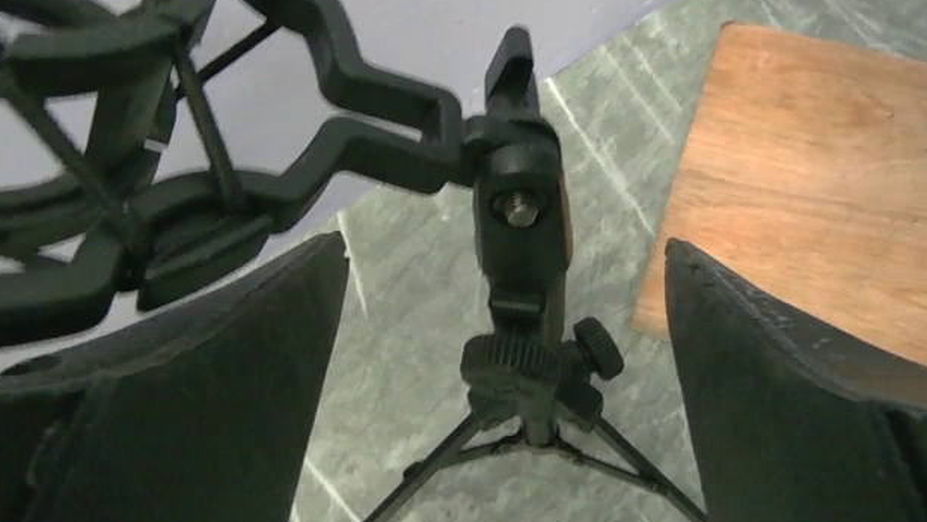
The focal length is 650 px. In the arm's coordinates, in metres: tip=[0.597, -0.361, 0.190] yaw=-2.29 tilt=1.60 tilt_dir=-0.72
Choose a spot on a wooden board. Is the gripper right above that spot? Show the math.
Wooden board: at (918, 186)
Where the gripper would land: (503, 250)
Offset right in the image ≈ 0.199 m
Offset up in the image ≈ 0.133 m
Image right, in the arm's axes = (cos(yaw), sin(yaw)) = (cos(-2.29), sin(-2.29)) = (-0.659, -0.752)
Image up, in the arm's axes = (-sin(yaw), cos(yaw)) = (0.752, -0.659)
Move = offset right * image right + offset up * image up = 0.199 * (-0.659, -0.752) + 0.133 * (0.752, -0.659) = (-0.031, -0.237) m
New position = tip + move = (0.597, -0.361) + (-0.031, -0.237) = (0.566, -0.598) m
Distance to move = sqrt((-0.031)^2 + (-0.237)^2) = 0.239 m
Lined up (within 0.02 m)? 0.239 >= 0.02, so no
